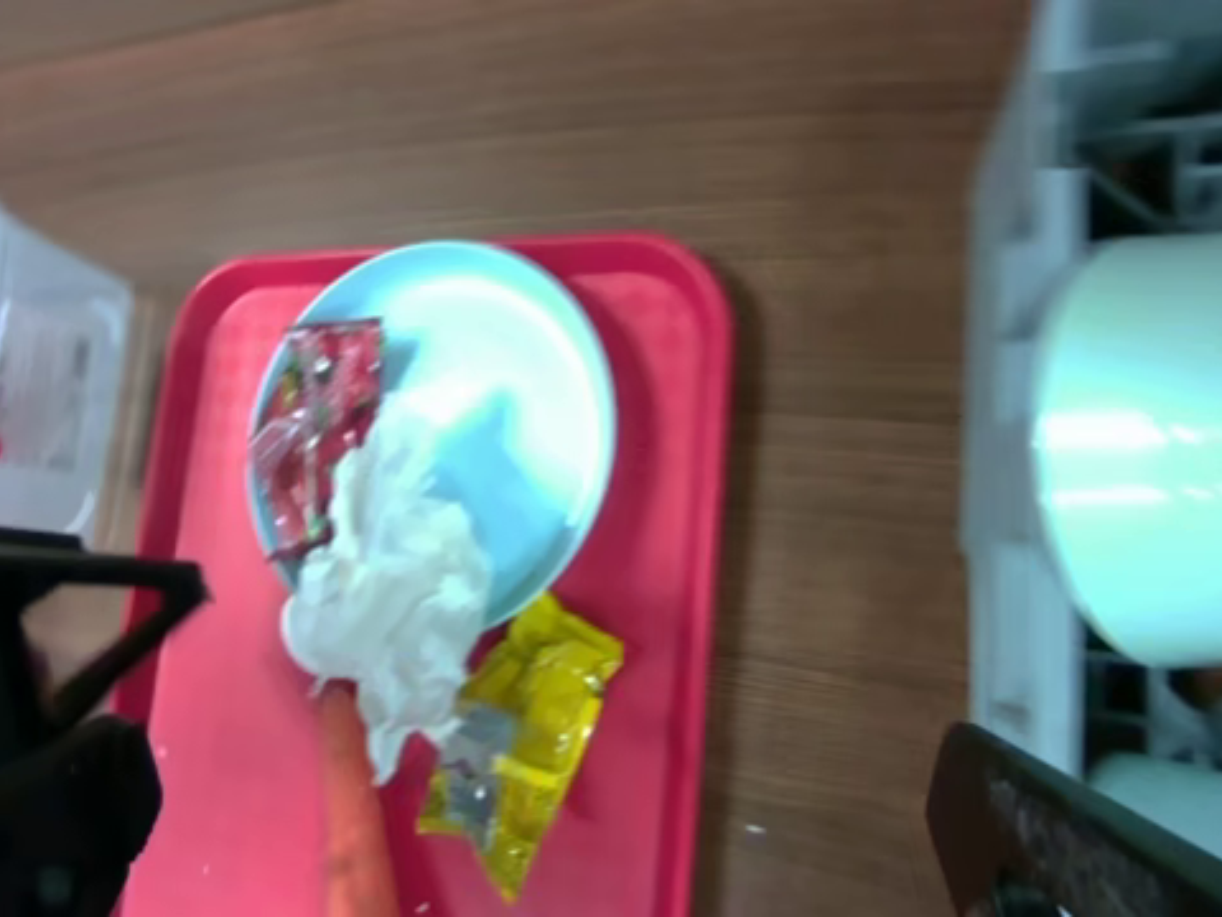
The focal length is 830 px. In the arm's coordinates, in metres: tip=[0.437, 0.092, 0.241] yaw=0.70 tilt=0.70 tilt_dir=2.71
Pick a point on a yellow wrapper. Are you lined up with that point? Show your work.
Yellow wrapper: pixel (546, 673)
Going straight down, the gripper lands at: (748, 658)
Gap right in the picture ~ -0.078 m
Gap up in the picture ~ -0.006 m
Picture right, in the arm's axes = (cos(yaw), sin(yaw)) = (cos(0.70), sin(0.70)) = (0.765, 0.644)
Picture up, in the arm's axes = (-sin(yaw), cos(yaw)) = (-0.644, 0.765)
Move = gap right * picture right + gap up * picture up = -0.078 * (0.765, 0.644) + (-0.006) * (-0.644, 0.765) = (-0.056, -0.055) m
Goal = tip + move = (0.437, 0.092) + (-0.056, -0.055) = (0.381, 0.037) m
Length of the move = sqrt((-0.056)**2 + (-0.055)**2) = 0.078 m
Lined up (within 0.02 m)? 0.078 >= 0.02, so no
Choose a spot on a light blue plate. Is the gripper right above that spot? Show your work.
Light blue plate: pixel (495, 355)
Going straight down, the gripper lands at: (748, 658)
Gap right in the picture ~ -0.107 m
Gap up in the picture ~ 0.134 m
Picture right, in the arm's axes = (cos(yaw), sin(yaw)) = (cos(0.70), sin(0.70)) = (0.765, 0.644)
Picture up, in the arm's axes = (-sin(yaw), cos(yaw)) = (-0.644, 0.765)
Move = gap right * picture right + gap up * picture up = -0.107 * (0.765, 0.644) + 0.134 * (-0.644, 0.765) = (-0.168, 0.034) m
Goal = tip + move = (0.437, 0.092) + (-0.168, 0.034) = (0.269, 0.126) m
Length of the move = sqrt((-0.168)**2 + 0.034**2) = 0.171 m
Lined up (within 0.02 m)? 0.171 >= 0.02, so no
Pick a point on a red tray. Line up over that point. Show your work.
Red tray: pixel (227, 864)
Going straight down, the gripper lands at: (748, 658)
Gap right in the picture ~ -0.248 m
Gap up in the picture ~ -0.102 m
Picture right, in the arm's axes = (cos(yaw), sin(yaw)) = (cos(0.70), sin(0.70)) = (0.765, 0.644)
Picture up, in the arm's axes = (-sin(yaw), cos(yaw)) = (-0.644, 0.765)
Move = gap right * picture right + gap up * picture up = -0.248 * (0.765, 0.644) + (-0.102) * (-0.644, 0.765) = (-0.124, -0.238) m
Goal = tip + move = (0.437, 0.092) + (-0.124, -0.238) = (0.313, -0.146) m
Length of the move = sqrt((-0.124)**2 + (-0.238)**2) = 0.268 m
Lined up already (within 0.02 m)? 0.268 >= 0.02, so no
